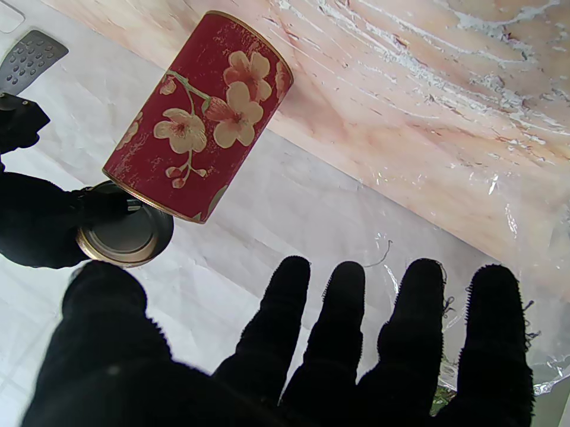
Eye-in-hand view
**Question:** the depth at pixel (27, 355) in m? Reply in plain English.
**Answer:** Somewhere near 0.499 m.

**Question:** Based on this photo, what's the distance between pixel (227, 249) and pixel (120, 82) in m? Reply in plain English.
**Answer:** It comes to 0.342 m.

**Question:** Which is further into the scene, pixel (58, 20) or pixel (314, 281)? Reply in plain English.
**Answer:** Pixel (58, 20) is further.

